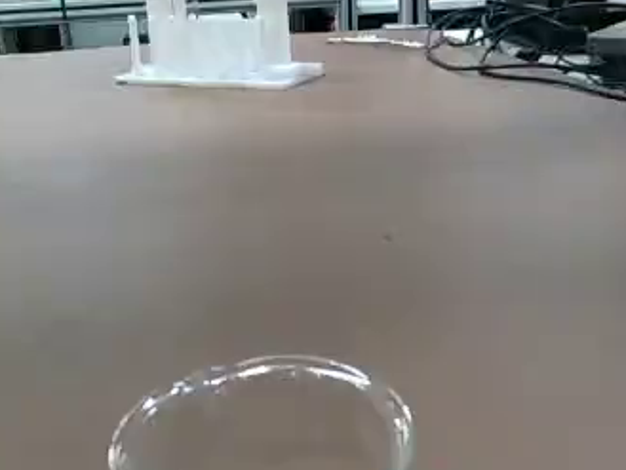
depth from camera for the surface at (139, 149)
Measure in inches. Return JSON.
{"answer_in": 22.1}

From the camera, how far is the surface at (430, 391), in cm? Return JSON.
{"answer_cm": 23.7}

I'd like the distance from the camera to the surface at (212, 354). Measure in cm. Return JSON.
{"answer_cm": 26.4}

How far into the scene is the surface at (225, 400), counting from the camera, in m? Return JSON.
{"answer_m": 0.163}

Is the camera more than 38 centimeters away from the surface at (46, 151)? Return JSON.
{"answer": true}

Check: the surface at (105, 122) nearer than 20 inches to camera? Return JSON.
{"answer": false}

